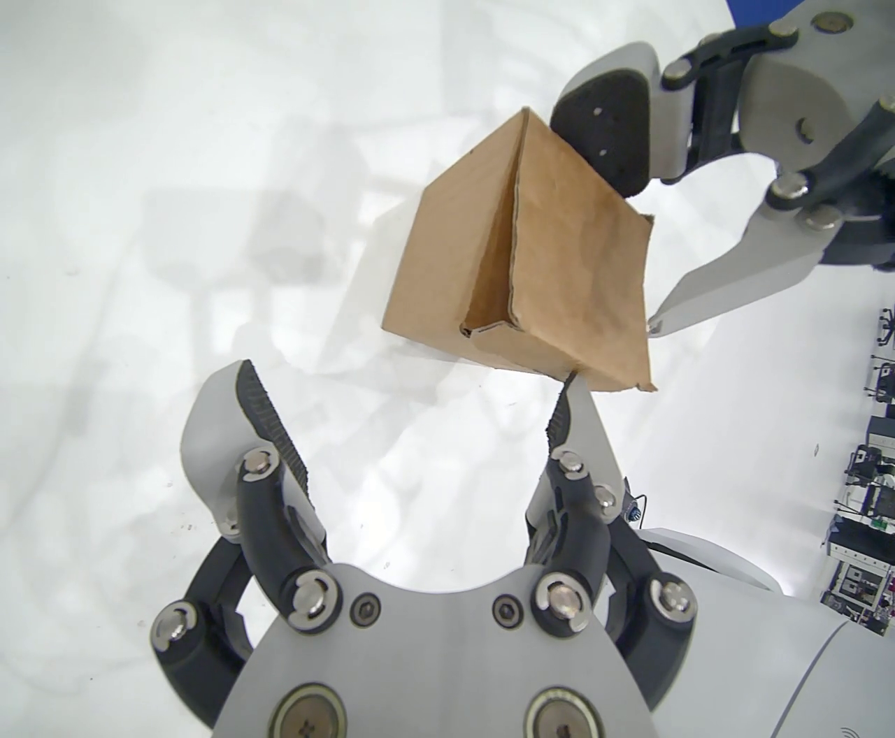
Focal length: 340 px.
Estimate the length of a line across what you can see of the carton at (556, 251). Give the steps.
True span ≈ 10.9 cm
Edge pixels: (417, 210), (644, 277)
Span in pixels = √((644 − 417)² + (277 − 210)²) = 237 px
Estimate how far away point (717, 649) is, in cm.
26.9
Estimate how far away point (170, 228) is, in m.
0.13
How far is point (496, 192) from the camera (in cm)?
11.0
